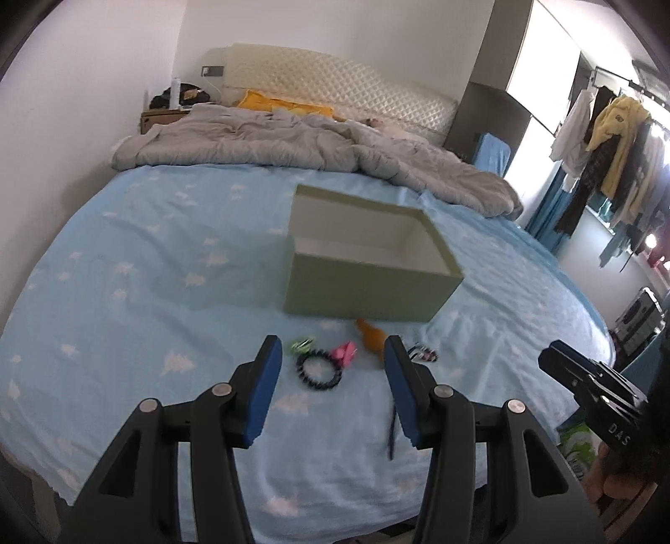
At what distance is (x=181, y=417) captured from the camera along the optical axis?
0.064 metres

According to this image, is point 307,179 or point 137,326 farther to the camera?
point 307,179

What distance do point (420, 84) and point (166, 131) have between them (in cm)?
169.6

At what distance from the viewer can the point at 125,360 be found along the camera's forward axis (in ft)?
0.703

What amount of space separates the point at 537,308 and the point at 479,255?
22.9 cm

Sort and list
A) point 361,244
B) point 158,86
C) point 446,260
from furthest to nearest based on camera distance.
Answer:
point 158,86 > point 361,244 > point 446,260

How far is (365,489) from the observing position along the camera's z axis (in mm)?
191

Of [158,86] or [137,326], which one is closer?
[137,326]

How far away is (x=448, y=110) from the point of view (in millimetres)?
1565

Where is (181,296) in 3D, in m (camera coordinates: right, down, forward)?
(-0.206, 0.028, 0.307)

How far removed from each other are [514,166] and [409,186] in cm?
148.6

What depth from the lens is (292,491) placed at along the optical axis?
175mm

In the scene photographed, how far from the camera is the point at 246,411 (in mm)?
69

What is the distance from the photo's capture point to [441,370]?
329mm

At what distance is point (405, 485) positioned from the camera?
200mm

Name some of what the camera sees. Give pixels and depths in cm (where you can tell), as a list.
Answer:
- black bead bracelet [320, 370]
- rumpled grey duvet [293, 142]: 75.2 cm
- nightstand [163, 117]: 105.2 cm
- green open box [369, 289]: 31.7 cm
- orange gourd pendant [373, 335]: 32.4 cm

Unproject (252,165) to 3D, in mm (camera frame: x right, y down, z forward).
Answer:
(-230, -315, 666)

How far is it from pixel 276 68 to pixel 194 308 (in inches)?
66.90
